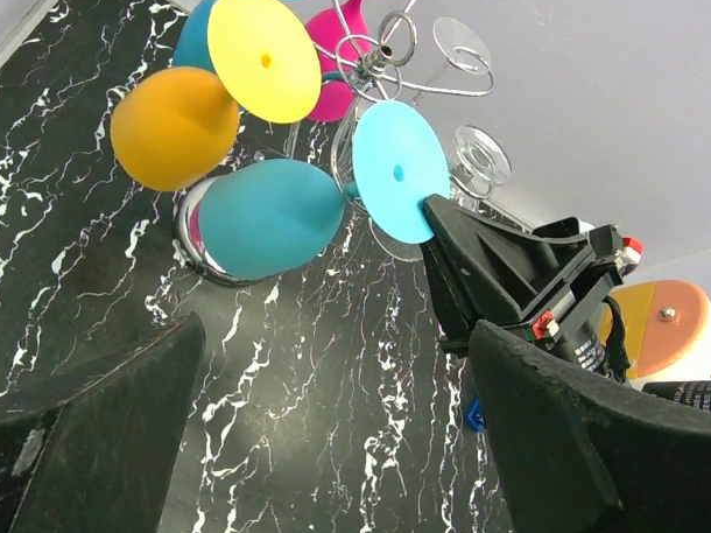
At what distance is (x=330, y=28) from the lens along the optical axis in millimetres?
409

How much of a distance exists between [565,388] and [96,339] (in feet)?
1.597

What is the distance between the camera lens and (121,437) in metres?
0.094

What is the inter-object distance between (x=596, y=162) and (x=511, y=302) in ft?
2.265

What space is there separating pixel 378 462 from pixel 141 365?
54.6cm

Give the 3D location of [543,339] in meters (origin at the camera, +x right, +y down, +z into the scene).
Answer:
(0.097, 0.038, 0.238)

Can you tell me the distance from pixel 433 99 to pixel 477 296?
0.583 m

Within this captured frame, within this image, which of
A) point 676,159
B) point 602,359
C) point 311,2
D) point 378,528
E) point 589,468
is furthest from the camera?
point 676,159

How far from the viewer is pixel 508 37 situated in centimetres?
64.5

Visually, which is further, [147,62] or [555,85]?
[555,85]

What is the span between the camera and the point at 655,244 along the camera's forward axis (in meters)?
0.954

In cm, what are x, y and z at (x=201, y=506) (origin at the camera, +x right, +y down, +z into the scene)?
(-16.1, 25.0, 46.5)

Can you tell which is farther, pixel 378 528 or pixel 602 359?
pixel 378 528

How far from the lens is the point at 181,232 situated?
530 mm

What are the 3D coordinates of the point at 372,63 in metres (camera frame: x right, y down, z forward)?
(0.012, -0.143, 0.322)

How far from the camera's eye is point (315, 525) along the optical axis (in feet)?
1.711

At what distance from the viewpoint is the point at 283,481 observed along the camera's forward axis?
0.518m

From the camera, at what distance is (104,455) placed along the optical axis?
0.087 meters

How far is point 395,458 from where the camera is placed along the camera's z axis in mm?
607

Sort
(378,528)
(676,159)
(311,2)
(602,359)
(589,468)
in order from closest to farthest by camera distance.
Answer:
(589,468), (602,359), (378,528), (311,2), (676,159)

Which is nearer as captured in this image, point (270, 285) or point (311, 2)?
point (270, 285)

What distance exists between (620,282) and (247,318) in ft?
1.343

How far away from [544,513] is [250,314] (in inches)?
19.55
